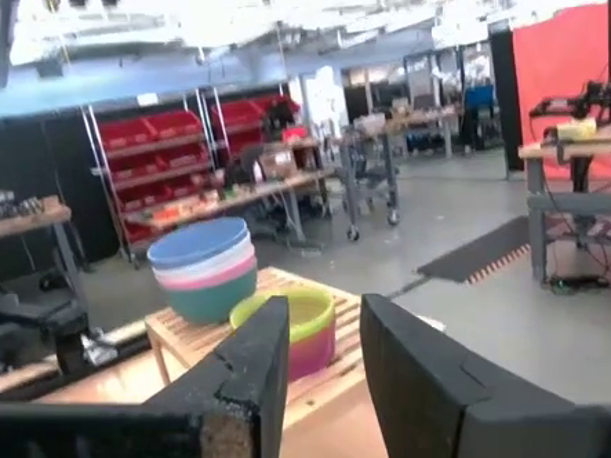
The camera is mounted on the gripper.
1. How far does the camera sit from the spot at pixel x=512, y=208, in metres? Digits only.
4.35
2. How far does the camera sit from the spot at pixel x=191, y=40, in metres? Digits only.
5.38
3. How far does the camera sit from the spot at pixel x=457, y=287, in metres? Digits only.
2.95
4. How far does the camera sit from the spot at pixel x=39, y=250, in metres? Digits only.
3.60
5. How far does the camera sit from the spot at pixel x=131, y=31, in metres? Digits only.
5.15
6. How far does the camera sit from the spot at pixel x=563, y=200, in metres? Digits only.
2.59
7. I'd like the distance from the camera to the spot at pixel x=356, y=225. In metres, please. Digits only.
4.47
